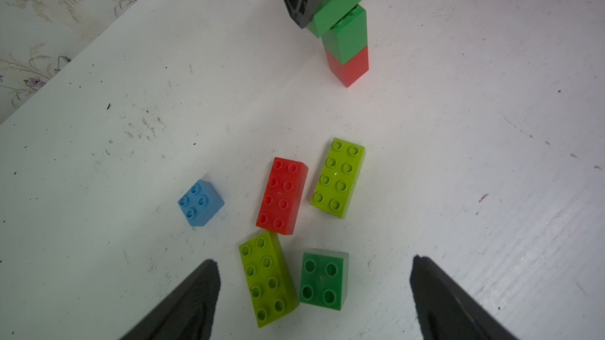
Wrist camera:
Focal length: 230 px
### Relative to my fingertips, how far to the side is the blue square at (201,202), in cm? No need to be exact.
Left: 12 cm

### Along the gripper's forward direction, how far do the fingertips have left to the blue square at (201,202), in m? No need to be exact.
0.12 m

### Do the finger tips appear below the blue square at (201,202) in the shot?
Yes

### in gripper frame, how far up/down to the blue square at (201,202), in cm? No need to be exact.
Down: 7 cm

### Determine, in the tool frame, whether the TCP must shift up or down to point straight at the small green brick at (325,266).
Down

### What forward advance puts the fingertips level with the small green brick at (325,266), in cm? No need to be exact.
5 cm

